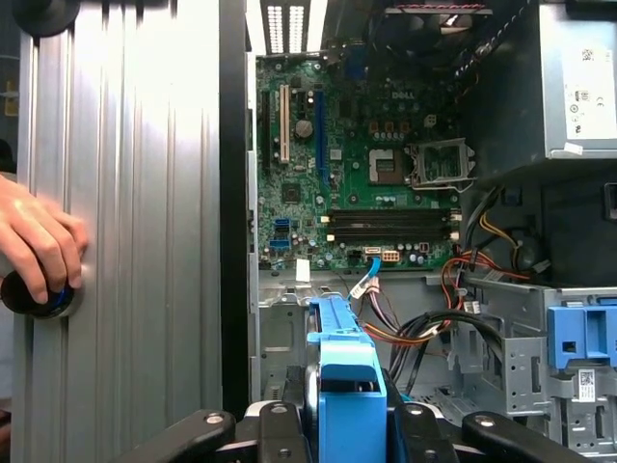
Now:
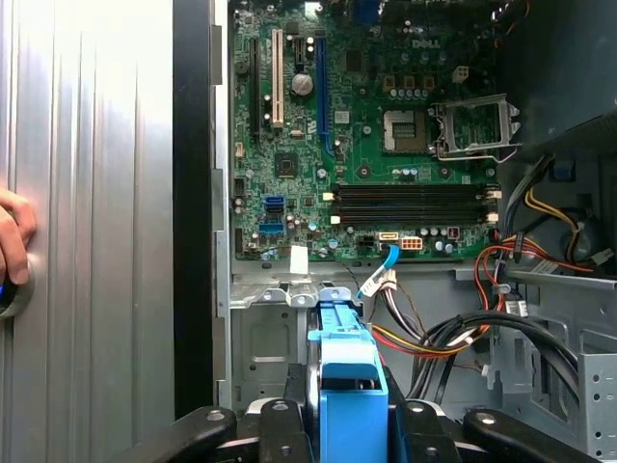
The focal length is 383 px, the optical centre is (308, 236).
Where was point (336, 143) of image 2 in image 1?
[331, 176]
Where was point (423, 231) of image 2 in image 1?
[400, 247]
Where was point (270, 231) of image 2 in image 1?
[278, 246]
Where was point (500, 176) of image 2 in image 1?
[463, 200]
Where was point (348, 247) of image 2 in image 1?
[340, 259]
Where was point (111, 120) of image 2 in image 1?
[147, 154]
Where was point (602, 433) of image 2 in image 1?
[516, 393]
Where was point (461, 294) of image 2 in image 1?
[430, 296]
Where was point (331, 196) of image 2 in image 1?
[327, 219]
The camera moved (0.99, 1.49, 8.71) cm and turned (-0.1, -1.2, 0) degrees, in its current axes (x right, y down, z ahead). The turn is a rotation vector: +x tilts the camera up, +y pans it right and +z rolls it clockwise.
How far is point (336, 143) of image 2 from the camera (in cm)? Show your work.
Match in image 1: (331, 176)
Lens distortion: small
With the camera's turn undone = (331, 176) rotated by (0.1, 1.2, 0) degrees = (339, 175)
Disparity in y = 175 - 143 = 32 px
Pixels from centre = 175 - 236 = -61 px
Depth = (focal length * move down - pixels from centre * move ahead) / disparity = (383 * 1.49 - (-61) * 8.71) / 32 = (570.67 - (-531.31)) / 32 = 1101.98 / 32 = 34.4 cm
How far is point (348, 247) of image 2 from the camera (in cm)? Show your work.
Match in image 1: (340, 259)
Lens distortion: small
With the camera's turn undone = (340, 259) rotated by (0.1, 1.2, 0) degrees = (348, 258)
Disparity in y = 258 - 247 = 11 px
Pixels from centre = 258 - 236 = 22 px
Depth = (focal length * move down - pixels from centre * move ahead) / disparity = (383 * 1.49 - 22 * 8.71) / 11 = (570.67 - 191.62) / 11 = 379.05 / 11 = 34.5 cm
